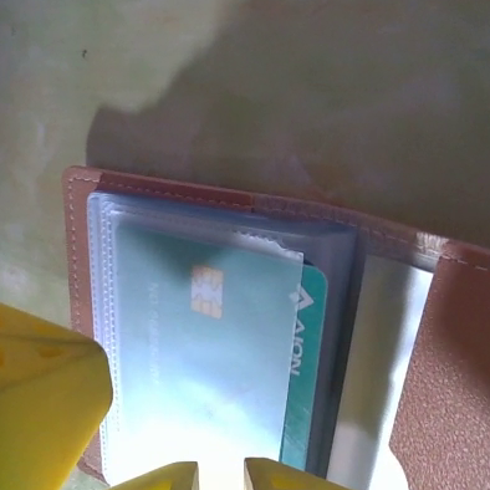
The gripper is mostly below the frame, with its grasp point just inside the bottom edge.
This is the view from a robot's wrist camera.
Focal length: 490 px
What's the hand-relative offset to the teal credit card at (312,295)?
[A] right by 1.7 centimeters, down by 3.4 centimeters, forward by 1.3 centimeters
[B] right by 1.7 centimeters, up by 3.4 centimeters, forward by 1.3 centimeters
[B] right by 1.7 centimeters, up by 3.4 centimeters, forward by 1.3 centimeters
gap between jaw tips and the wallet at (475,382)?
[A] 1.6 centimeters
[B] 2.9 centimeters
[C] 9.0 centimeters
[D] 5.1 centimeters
[D] 5.1 centimeters
